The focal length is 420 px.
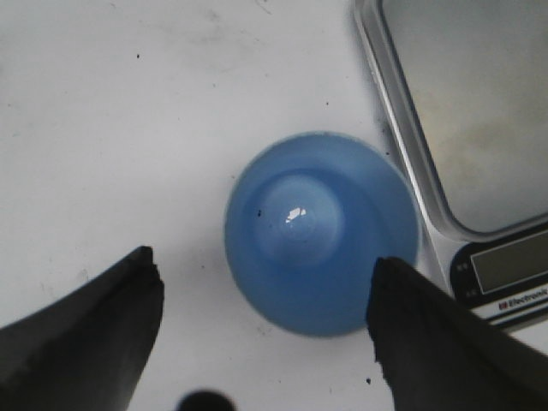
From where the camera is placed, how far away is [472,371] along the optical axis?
0.07 m

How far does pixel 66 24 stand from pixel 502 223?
0.26 m

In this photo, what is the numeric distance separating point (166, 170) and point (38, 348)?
177mm

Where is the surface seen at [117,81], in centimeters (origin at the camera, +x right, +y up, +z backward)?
(-8.9, 5.9, -23.9)

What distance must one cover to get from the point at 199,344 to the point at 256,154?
0.11 meters

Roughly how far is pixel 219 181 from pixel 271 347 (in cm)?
9.7

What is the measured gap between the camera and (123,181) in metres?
0.24

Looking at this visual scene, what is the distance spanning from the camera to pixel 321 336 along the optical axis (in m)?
0.17

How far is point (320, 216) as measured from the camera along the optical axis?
0.24m

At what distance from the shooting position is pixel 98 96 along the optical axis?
0.24m

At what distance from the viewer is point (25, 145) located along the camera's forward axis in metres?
0.23

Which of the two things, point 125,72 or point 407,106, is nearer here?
point 407,106

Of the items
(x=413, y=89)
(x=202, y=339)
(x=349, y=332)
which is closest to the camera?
(x=349, y=332)

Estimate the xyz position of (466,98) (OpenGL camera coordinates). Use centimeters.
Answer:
(9.6, 4.4, -21.2)

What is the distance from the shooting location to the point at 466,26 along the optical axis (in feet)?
0.70

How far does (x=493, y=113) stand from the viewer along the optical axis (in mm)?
212

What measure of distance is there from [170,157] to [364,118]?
0.12 metres

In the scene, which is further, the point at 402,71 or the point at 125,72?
the point at 125,72

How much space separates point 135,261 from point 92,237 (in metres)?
0.15

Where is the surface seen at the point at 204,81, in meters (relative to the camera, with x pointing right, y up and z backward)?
(-0.041, 0.060, -0.243)

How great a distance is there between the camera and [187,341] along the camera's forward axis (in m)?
0.23

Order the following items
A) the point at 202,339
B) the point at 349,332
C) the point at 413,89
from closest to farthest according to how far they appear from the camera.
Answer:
the point at 349,332
the point at 413,89
the point at 202,339

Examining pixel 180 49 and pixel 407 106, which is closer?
pixel 407 106
